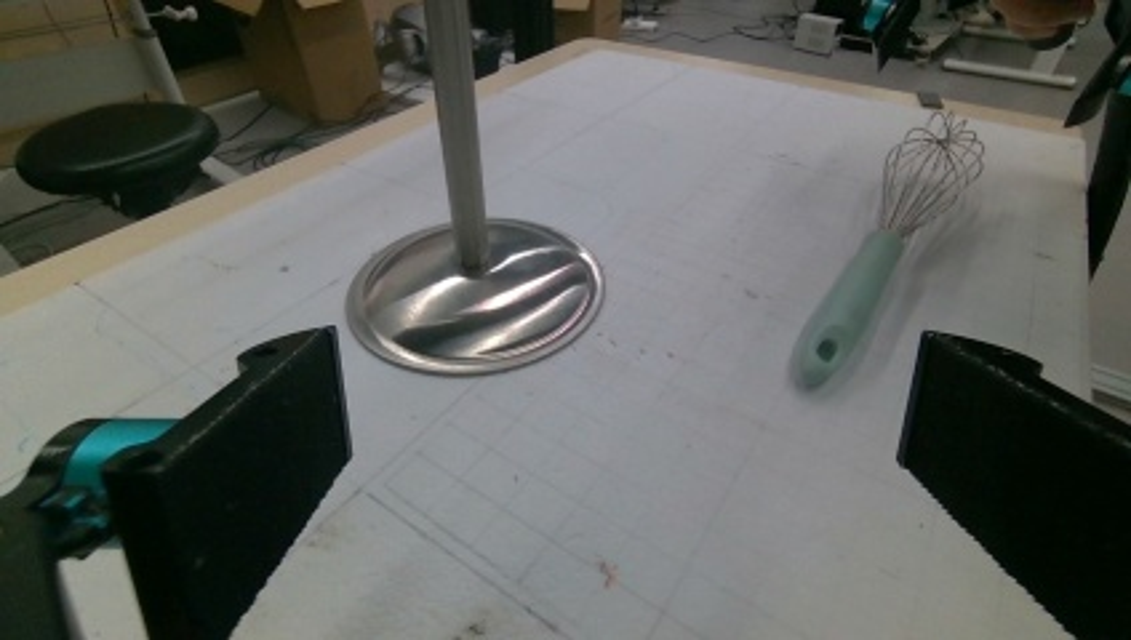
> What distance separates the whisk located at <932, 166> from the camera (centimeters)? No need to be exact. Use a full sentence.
The whisk located at <932, 166> has a depth from the camera of 47 centimeters.
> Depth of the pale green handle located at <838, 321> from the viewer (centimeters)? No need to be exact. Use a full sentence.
Relative to the camera, the pale green handle located at <838, 321> sits at a depth of 28 centimeters.
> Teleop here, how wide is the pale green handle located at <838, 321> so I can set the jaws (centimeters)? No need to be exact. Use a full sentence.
The estimated width of the pale green handle located at <838, 321> is 2 centimeters.
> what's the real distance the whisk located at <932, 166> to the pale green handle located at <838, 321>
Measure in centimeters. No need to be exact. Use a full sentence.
The distance of the whisk located at <932, 166> from the pale green handle located at <838, 321> is about 27 centimeters.
